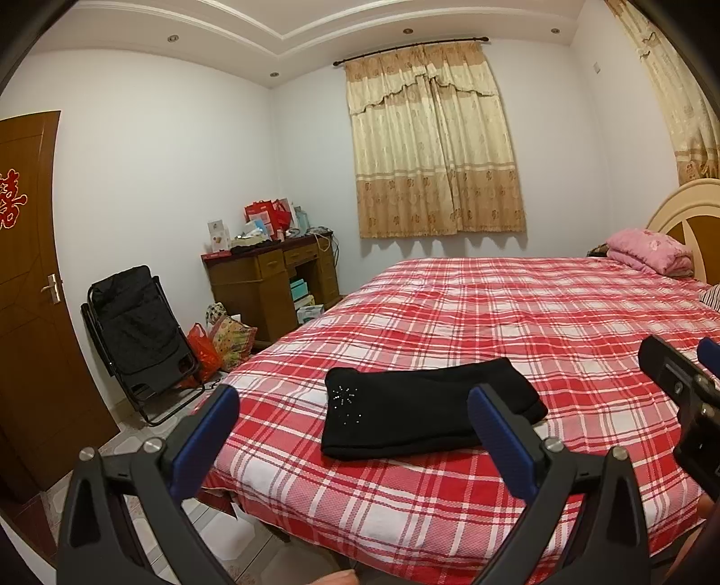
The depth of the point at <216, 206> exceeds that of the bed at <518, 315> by 4.7 ft.
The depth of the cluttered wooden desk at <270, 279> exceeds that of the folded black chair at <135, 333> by 2.1 ft.
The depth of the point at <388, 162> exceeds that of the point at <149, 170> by 2.7 ft.
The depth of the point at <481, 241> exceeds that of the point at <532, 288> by 4.5 ft.
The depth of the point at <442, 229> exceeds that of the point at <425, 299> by 4.6 ft.
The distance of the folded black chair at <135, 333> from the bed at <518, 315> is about 6.1 ft.
